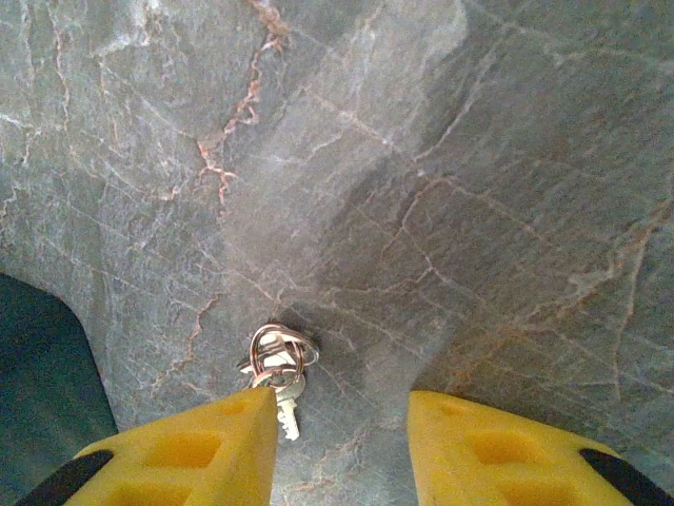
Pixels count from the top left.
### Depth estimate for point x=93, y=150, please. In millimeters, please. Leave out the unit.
96

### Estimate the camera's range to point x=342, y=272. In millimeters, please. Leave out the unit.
82

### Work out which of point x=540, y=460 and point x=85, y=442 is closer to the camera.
point x=540, y=460

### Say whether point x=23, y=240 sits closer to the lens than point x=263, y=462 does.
no

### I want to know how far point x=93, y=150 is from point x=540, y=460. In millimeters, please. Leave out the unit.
111

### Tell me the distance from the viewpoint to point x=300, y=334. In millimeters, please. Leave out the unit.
94

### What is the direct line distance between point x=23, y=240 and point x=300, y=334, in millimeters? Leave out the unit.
100

